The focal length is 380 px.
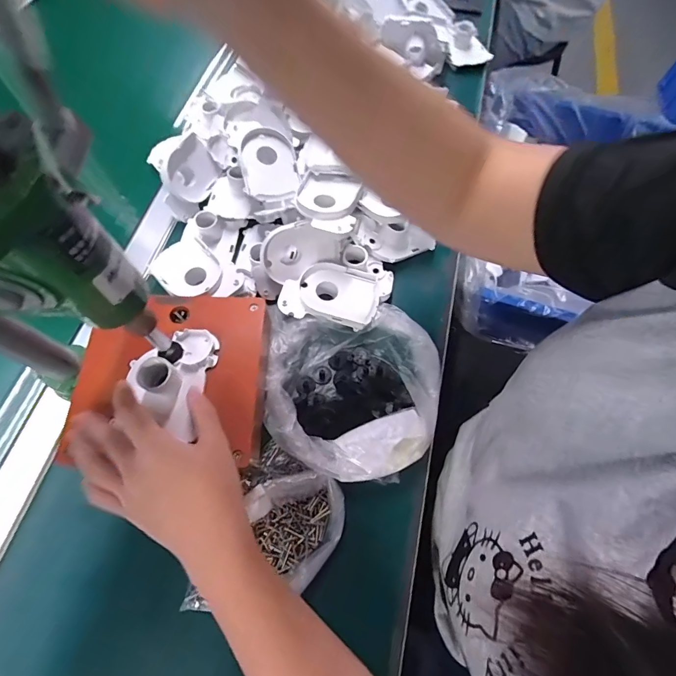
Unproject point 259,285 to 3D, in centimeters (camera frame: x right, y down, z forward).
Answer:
(-8.6, -5.8, 41.5)

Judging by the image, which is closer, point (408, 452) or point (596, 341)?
point (596, 341)

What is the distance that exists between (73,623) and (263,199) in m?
0.429

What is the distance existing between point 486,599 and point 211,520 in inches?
7.13

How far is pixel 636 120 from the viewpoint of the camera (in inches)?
29.44

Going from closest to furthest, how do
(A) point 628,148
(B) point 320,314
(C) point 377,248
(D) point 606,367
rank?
(A) point 628,148 → (D) point 606,367 → (B) point 320,314 → (C) point 377,248

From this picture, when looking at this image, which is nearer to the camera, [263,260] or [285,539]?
[285,539]

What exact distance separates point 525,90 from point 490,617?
2.967 feet

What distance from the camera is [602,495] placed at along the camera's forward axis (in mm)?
214

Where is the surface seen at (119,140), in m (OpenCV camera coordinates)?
(-0.542, -0.490, 0.935)

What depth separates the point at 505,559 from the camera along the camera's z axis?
24.1 centimetres

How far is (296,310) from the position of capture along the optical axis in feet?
1.286

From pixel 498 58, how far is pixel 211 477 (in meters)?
1.294

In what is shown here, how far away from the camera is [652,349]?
212 mm

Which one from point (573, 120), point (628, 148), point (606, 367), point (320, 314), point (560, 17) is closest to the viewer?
point (628, 148)

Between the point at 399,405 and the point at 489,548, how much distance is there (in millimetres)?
142

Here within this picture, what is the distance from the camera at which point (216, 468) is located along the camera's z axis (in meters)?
0.267

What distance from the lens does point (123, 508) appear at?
261mm

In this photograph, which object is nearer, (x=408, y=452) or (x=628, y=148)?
(x=628, y=148)

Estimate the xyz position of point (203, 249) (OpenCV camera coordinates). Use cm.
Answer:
(-15.1, -9.9, 42.3)

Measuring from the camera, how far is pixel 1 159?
146 millimetres

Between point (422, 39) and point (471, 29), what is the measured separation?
0.403ft

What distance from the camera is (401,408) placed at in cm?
36.1
